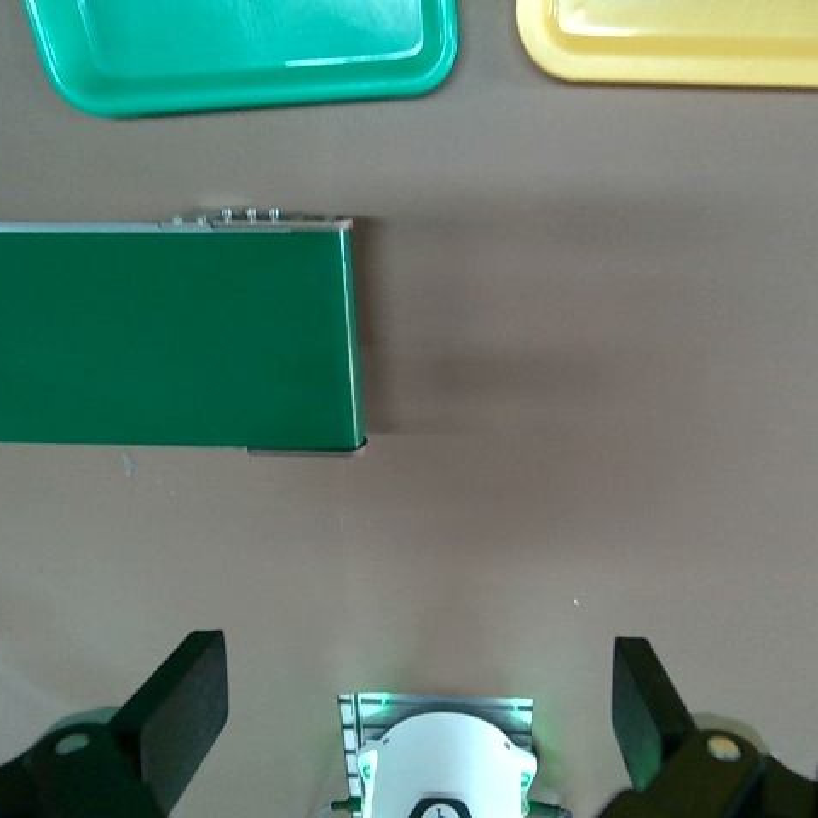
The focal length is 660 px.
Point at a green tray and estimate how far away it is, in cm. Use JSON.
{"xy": [121, 58], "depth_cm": 41.5}
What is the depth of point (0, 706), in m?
0.696
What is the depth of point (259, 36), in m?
0.407
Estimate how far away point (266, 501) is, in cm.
56.6
